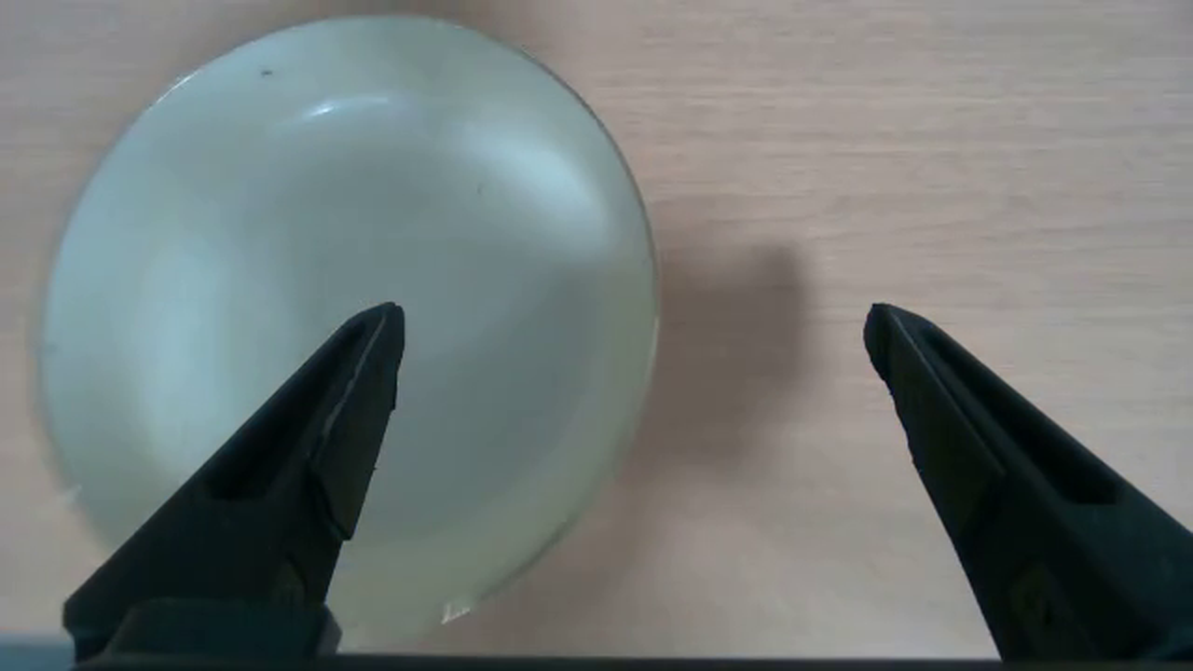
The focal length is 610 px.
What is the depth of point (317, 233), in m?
0.177
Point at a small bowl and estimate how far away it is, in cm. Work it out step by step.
Location: (373, 187)
Edges: (80, 198), (630, 434)
Apparent size = √((630 - 80)² + (434 - 198)²) = 598 px
Real size ≈ 16.3 cm
Depth = focal length · real size / apparent size = 610 · 16.3 / 598 = 16.6 cm
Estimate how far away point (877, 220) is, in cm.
16.9
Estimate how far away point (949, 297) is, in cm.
16.2
